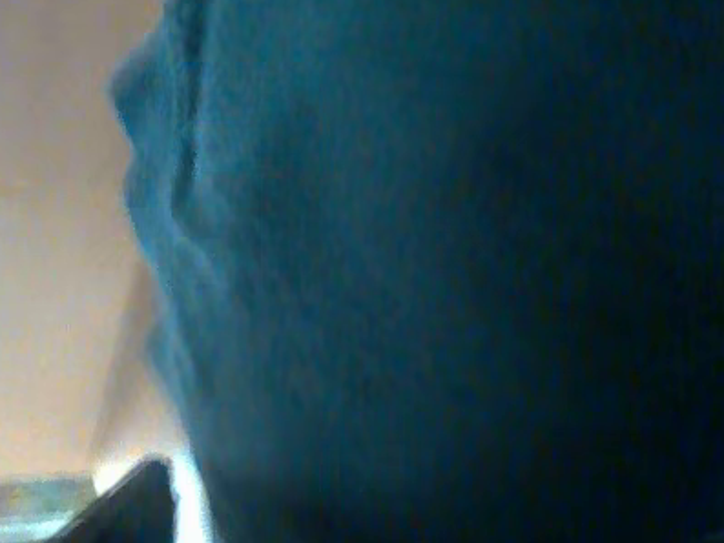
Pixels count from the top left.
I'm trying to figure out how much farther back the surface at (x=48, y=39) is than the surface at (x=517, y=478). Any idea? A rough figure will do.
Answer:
Roughly 55cm farther from the camera.
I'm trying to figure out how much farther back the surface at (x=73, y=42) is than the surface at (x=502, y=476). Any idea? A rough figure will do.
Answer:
Roughly 57cm farther from the camera.
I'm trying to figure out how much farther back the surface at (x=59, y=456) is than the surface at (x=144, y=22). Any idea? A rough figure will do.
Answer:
Roughly 13cm farther from the camera.
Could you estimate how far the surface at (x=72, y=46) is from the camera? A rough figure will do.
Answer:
64cm from the camera.
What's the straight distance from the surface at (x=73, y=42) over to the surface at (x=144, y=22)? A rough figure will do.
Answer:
Around 8cm, point to point.
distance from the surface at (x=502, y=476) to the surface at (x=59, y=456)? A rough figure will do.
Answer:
About 89cm.
